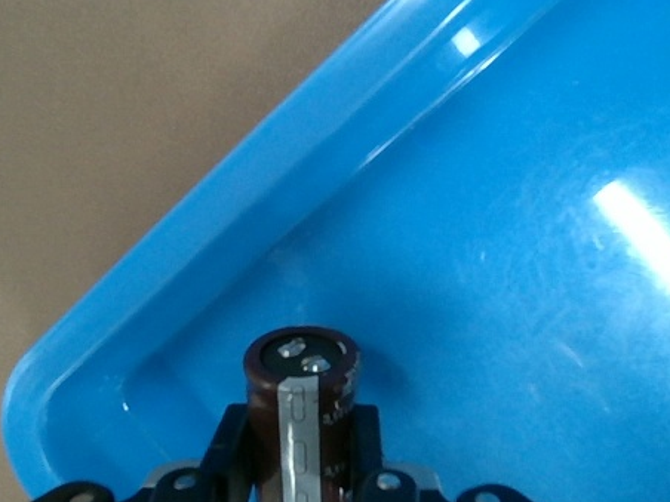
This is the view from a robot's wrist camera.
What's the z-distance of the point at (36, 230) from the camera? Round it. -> roughly 7 inches
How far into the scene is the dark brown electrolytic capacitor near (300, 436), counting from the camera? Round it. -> roughly 6 inches
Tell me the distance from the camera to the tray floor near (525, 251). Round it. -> roughly 6 inches
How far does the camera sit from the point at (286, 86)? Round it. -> roughly 6 inches
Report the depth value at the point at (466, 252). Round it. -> roughly 6 inches
